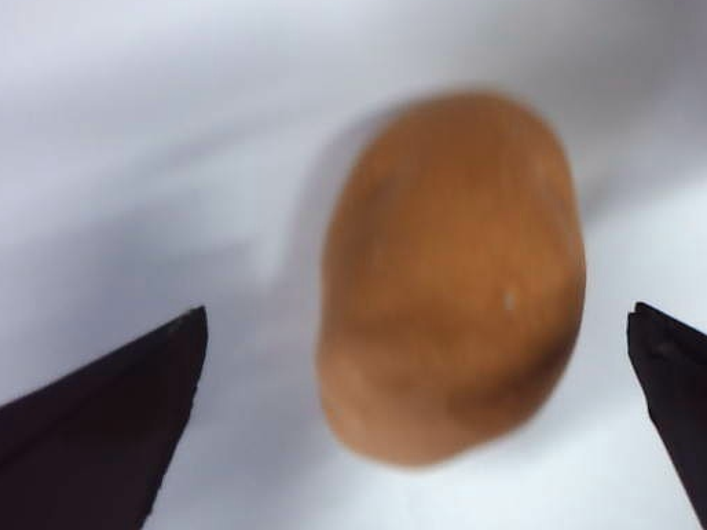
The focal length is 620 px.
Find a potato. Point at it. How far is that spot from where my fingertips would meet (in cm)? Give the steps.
Where the fingertips would meet: at (420, 326), depth ≈ 13.3 cm
Potato: at (451, 276), depth ≈ 14.1 cm
Forward = object depth - fingertip depth = 14.1 - 13.3 = 0.8 cm
Right of the fingertips ≈ 0.7 cm
Down from the fingertips ≈ -1.0 cm
Straight-line distance = sqrt(forward^2 + right^2 + down^2) = sqrt(0.8^2 + 0.7^2 + (-1.0)^2) = 1.5 cm
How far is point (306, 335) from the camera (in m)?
0.183
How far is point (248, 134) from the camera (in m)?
0.190
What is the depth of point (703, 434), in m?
0.081
